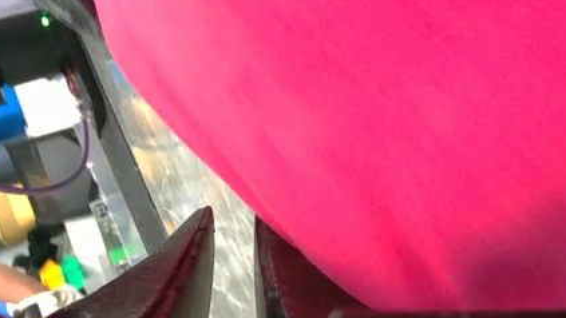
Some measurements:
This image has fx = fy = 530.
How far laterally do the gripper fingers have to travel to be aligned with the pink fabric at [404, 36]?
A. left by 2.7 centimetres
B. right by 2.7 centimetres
B. right by 2.7 centimetres
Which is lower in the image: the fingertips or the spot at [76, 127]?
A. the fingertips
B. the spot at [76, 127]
A. the fingertips
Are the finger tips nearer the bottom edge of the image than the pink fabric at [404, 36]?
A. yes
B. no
A. yes
